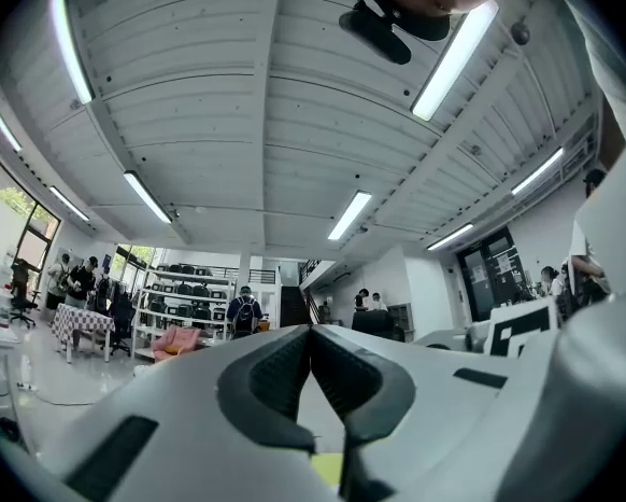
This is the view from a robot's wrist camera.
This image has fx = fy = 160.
> Is it more than 380 cm from the camera to pixel (349, 305)? Write 1 for yes and 0 for no.
1
> Tell me how far into the scene pixel (319, 166) sits, measured from the camera.
189 cm
> Depth reading at pixel (216, 318)?
263 cm
> I want to know how far pixel (308, 243) is from the camera.
388 cm
